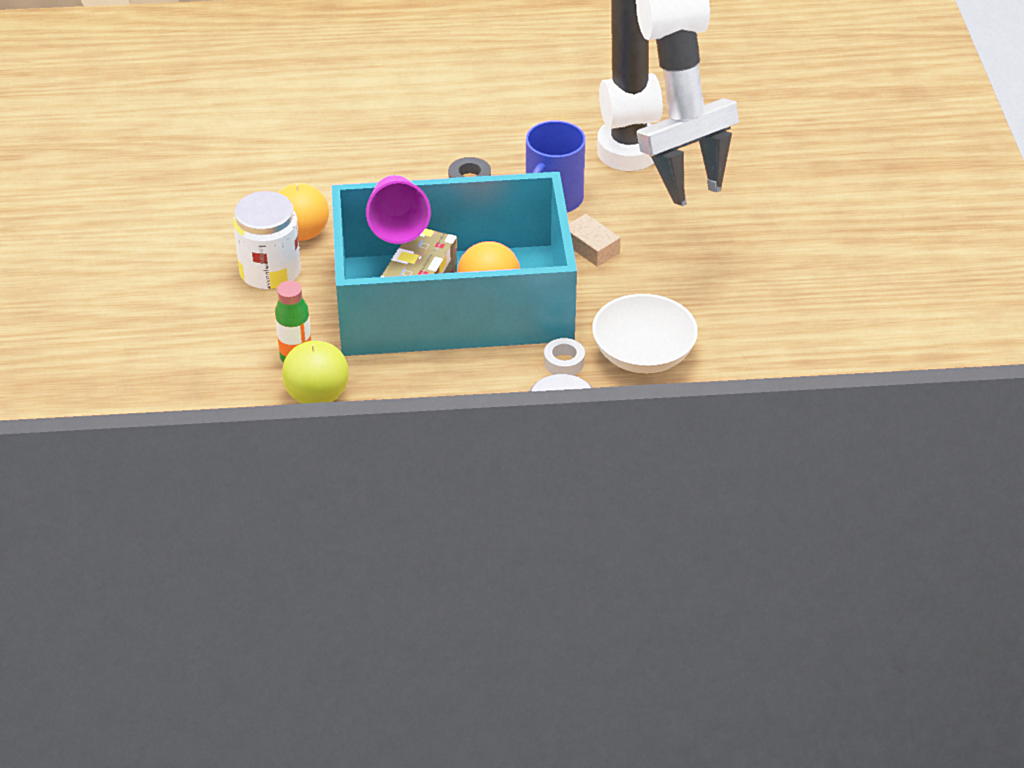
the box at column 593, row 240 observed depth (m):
2.68
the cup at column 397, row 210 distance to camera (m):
2.62
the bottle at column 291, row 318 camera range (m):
2.49
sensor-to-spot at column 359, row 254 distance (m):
2.69
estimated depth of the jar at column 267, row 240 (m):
2.59
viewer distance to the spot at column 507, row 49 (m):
3.05
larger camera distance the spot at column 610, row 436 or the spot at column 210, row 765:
spot at column 210, row 765
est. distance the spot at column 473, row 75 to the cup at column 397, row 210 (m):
0.45
